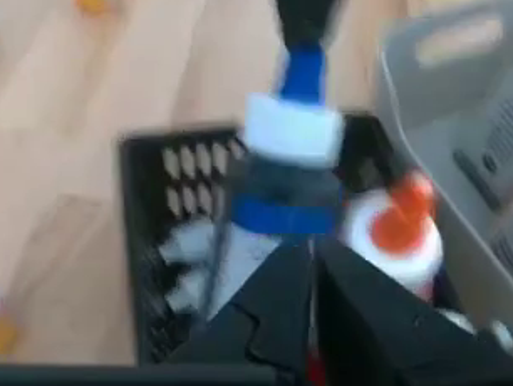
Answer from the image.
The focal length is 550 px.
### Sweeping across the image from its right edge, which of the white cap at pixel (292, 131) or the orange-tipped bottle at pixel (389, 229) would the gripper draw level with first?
The orange-tipped bottle

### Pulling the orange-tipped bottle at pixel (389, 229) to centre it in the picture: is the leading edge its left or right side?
Left

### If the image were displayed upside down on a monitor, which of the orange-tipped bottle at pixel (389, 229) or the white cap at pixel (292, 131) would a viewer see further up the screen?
The orange-tipped bottle

